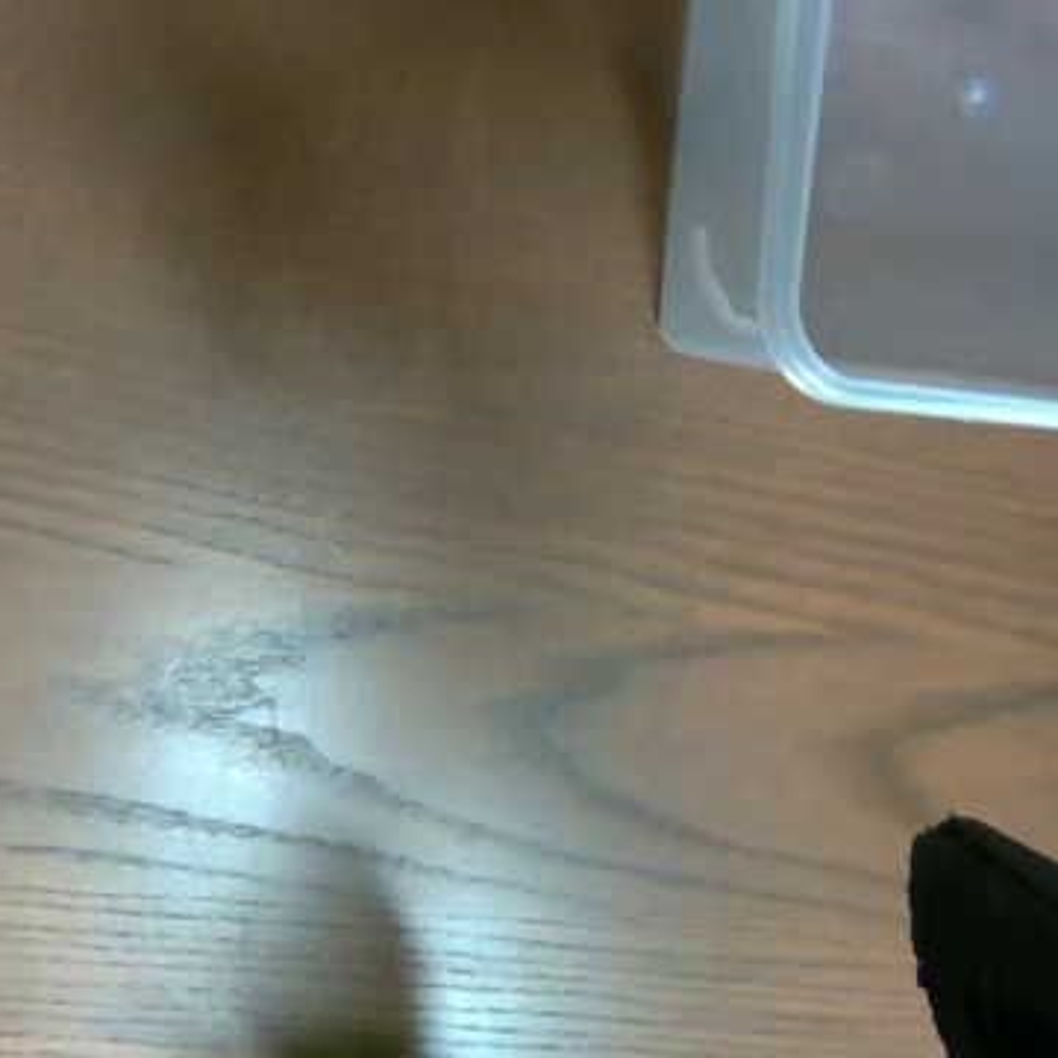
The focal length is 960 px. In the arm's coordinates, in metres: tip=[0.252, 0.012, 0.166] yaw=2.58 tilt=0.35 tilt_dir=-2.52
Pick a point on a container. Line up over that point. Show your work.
Container: at (1030, 201)
Going straight down, the gripper lands at: (365, 564)
Error right in the picture ≈ 0.194 m
Error up in the picture ≈ 0.107 m
Picture right, in the arm's axes = (cos(yaw), sin(yaw)) = (cos(2.58), sin(2.58)) = (-0.846, 0.533)
Picture up, in the arm's axes = (-sin(yaw), cos(yaw)) = (-0.533, -0.846)
Move = error right · picture right + error up · picture up = 0.194 · (-0.846, 0.533) + 0.107 · (-0.533, -0.846) = (-0.221, 0.013) m
Target = tip + move = (0.252, 0.012) + (-0.221, 0.013) = (0.031, 0.025) m
Length of the move = √((-0.221)² + 0.013²) = 0.221 m
Lined up to begin with (within 0.02 m)? 0.221 ≥ 0.02, so no
